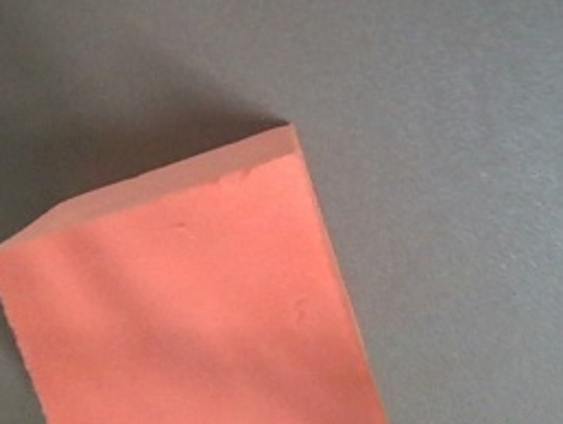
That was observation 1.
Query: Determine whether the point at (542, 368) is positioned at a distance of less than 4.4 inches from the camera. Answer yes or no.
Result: no
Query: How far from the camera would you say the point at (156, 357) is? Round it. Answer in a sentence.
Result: Along the camera's viewing axis, the point at (156, 357) is 6 inches out.
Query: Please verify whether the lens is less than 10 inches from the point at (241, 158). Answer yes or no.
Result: yes
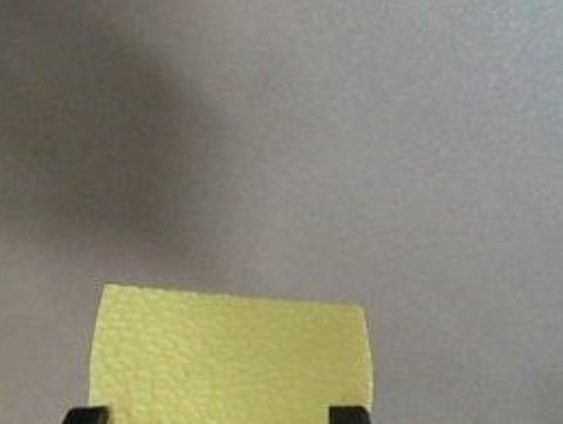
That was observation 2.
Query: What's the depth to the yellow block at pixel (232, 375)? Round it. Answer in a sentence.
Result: The yellow block at pixel (232, 375) lies at roughly 7 inches from the camera.
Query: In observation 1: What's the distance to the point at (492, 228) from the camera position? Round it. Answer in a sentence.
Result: The point at (492, 228) lies at roughly 9 inches from the camera.
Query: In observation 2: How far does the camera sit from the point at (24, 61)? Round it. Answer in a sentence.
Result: The camera sees the point at (24, 61) at a depth of 11 inches.
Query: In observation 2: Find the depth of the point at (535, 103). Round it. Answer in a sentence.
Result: From the lens, the point at (535, 103) is about 11 inches away.
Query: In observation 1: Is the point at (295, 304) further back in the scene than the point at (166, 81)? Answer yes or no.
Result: no
